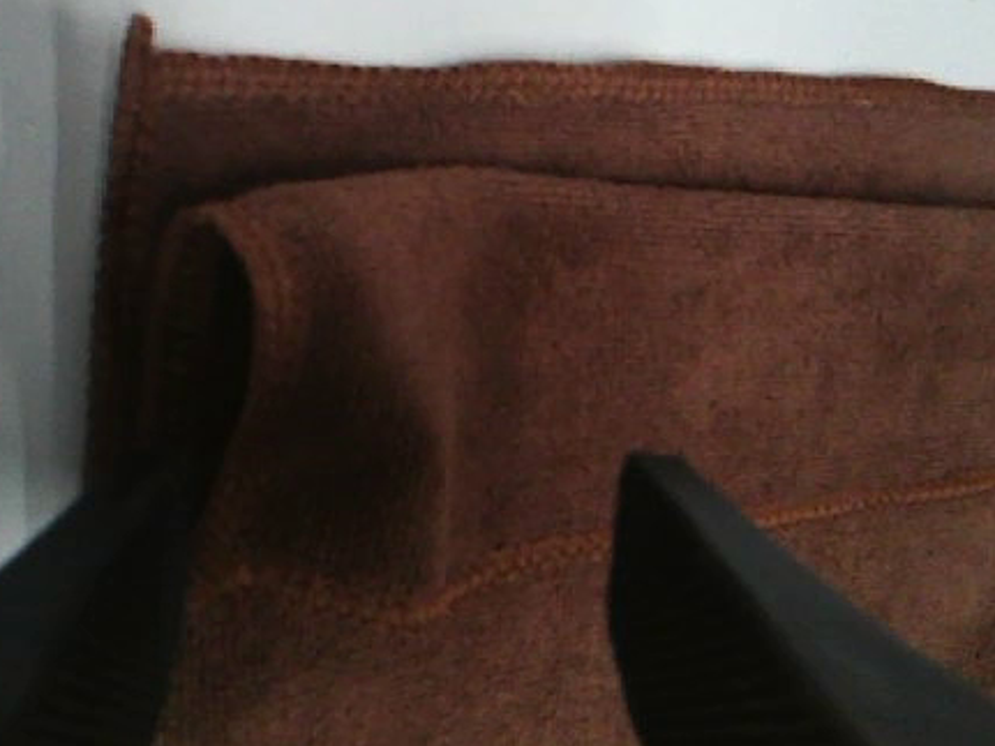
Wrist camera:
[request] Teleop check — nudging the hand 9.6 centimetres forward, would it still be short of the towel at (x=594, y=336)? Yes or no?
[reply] no
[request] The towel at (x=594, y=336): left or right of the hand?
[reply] Looks like right.
